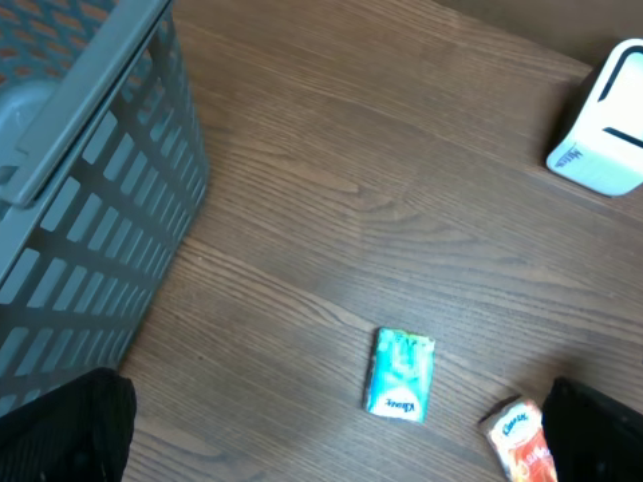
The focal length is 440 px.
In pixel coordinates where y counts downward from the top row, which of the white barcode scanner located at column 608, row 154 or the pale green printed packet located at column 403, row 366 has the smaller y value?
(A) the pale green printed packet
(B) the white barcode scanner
(B) the white barcode scanner
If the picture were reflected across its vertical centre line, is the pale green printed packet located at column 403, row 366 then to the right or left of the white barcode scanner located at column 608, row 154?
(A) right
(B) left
(A) right
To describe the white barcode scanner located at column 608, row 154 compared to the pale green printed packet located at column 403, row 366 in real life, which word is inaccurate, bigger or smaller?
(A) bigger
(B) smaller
(B) smaller
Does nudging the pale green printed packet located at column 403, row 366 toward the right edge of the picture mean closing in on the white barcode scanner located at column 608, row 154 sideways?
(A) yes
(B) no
(A) yes
